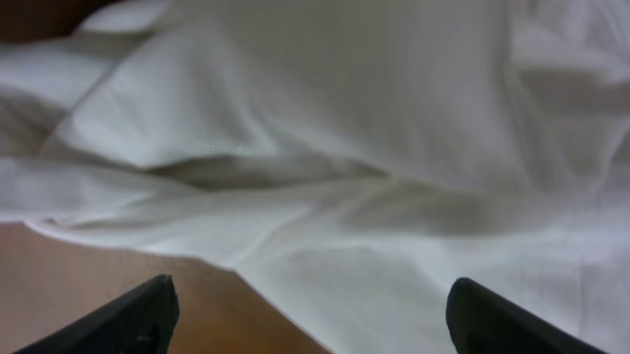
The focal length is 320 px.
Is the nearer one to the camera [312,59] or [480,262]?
[480,262]

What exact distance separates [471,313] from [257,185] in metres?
0.121

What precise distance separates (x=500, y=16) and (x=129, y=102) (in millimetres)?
191

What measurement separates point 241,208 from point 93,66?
0.123m

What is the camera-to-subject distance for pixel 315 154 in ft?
0.548

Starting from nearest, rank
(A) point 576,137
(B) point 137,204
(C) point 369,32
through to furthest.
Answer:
(A) point 576,137 < (C) point 369,32 < (B) point 137,204

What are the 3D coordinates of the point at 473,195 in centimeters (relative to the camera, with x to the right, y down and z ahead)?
(7.4, 0.9, 14.5)

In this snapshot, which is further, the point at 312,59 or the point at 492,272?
the point at 312,59

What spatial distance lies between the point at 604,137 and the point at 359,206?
0.346ft

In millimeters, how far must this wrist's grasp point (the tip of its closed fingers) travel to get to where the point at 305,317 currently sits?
97

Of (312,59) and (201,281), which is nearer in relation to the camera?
(312,59)

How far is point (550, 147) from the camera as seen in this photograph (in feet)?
0.445

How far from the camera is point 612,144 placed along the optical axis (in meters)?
0.129

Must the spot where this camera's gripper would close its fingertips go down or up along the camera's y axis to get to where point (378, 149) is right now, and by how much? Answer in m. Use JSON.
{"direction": "up", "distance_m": 0.048}

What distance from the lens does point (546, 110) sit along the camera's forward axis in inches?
5.32

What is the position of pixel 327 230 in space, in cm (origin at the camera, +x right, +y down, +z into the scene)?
(0.8, 2.8, 16.3)

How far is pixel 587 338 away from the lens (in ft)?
0.444

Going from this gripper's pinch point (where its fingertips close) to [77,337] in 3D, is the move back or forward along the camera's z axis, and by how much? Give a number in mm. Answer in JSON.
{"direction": "back", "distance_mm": 37}

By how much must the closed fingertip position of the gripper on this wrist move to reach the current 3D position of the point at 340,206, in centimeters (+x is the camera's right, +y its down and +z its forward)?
(1.4, -2.0, 6.8)

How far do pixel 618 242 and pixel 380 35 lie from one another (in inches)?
5.29

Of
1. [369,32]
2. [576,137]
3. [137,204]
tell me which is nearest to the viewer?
[576,137]

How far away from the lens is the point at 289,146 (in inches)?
6.65

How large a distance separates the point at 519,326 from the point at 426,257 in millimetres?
90

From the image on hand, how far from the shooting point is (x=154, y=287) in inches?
3.24

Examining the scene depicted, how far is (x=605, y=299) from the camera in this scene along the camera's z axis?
0.432 ft

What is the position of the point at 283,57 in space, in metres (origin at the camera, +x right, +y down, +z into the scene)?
(-0.015, -0.063, 0.170)

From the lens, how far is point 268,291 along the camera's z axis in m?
0.186
